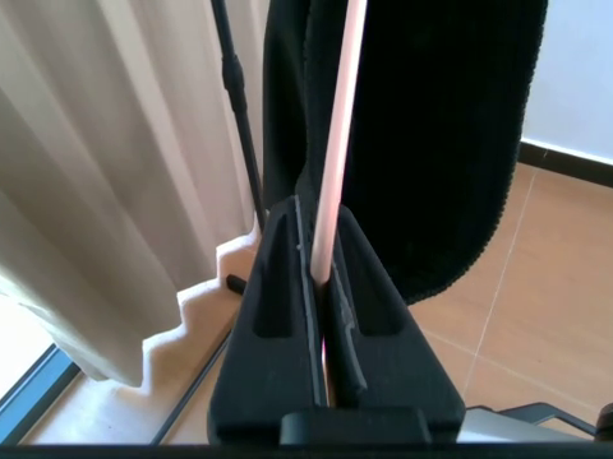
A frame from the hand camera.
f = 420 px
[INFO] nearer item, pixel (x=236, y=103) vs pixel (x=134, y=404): pixel (x=236, y=103)
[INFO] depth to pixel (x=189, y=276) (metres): 1.236
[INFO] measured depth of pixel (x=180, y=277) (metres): 1.226
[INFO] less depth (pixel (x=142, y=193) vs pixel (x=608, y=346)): pixel (x=142, y=193)
